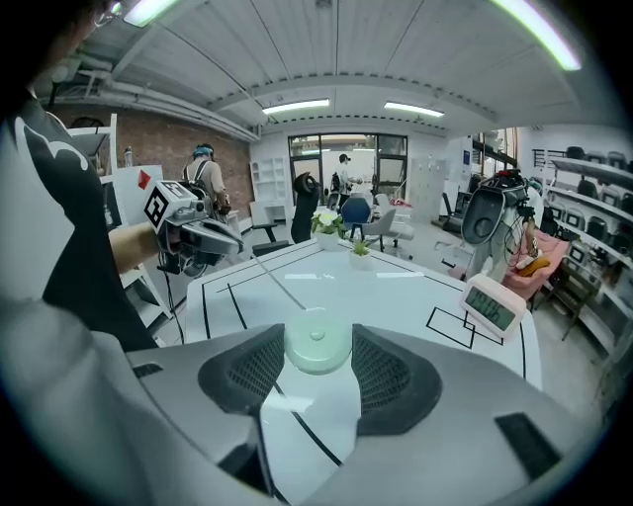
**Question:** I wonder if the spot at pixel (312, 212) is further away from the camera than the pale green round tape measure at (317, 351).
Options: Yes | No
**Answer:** Yes

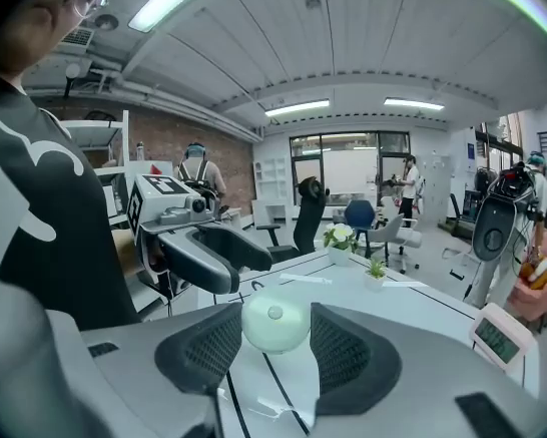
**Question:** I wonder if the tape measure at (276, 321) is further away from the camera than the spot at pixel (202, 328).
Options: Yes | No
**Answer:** Yes

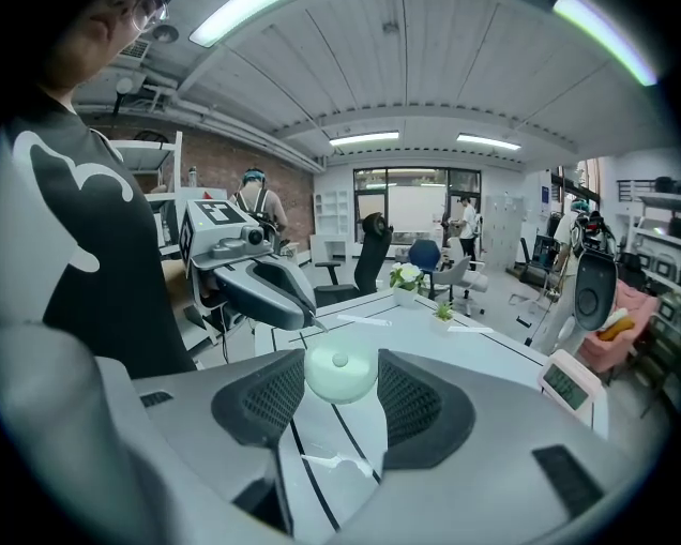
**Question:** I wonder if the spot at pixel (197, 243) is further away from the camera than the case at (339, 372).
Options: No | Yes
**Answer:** Yes

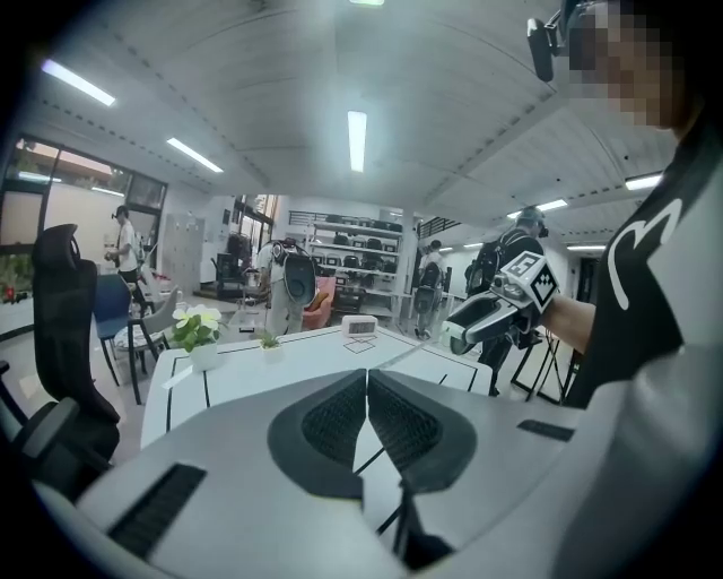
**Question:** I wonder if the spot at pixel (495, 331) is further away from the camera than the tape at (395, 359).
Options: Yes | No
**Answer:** No

